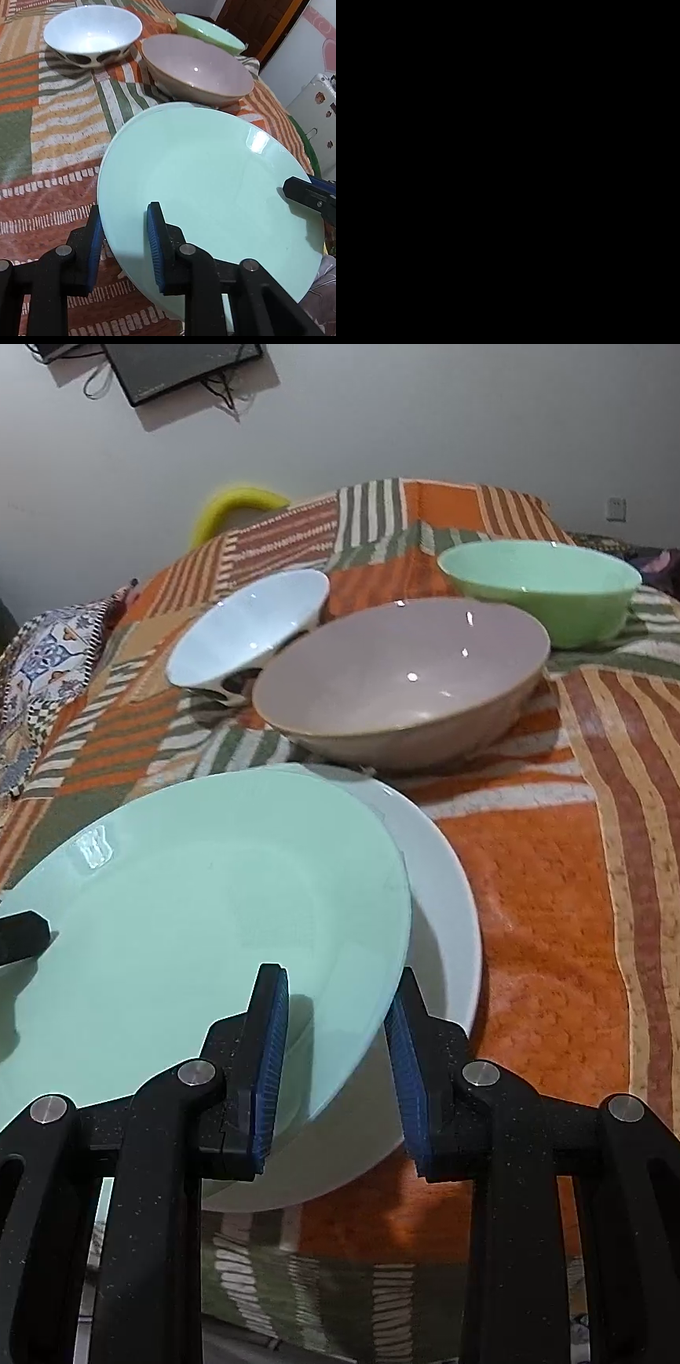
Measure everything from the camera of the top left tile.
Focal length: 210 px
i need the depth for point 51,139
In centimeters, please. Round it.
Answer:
19 centimeters
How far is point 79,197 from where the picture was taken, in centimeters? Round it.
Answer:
17 centimeters
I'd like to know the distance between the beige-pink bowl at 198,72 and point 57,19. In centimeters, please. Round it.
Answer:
23 centimeters
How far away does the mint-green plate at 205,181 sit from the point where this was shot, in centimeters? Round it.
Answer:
15 centimeters
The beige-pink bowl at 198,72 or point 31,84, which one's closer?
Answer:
point 31,84
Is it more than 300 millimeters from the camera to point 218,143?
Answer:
nope
